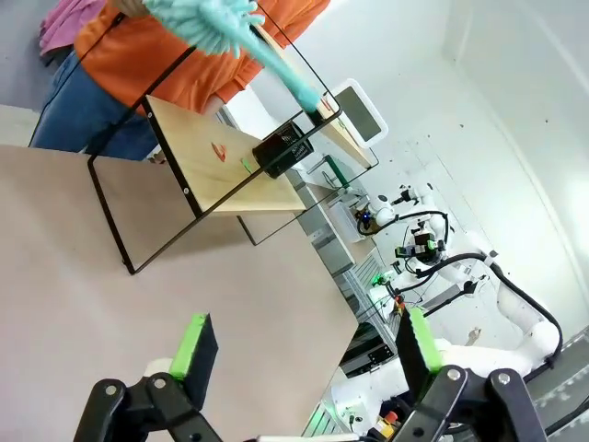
Pixel (528, 23) from the shelf located at (198, 148), distance?
A) 8 feet B) 4 feet
A
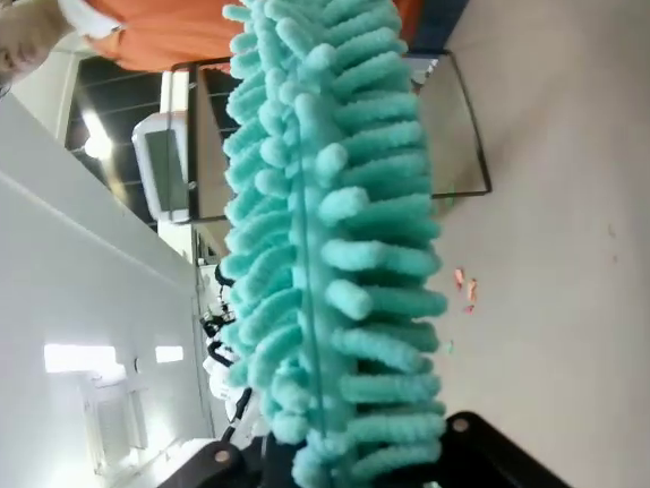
Pixel (163, 444) from the duster located at (326, 240), distance?
A) 14 feet B) 7 feet
A
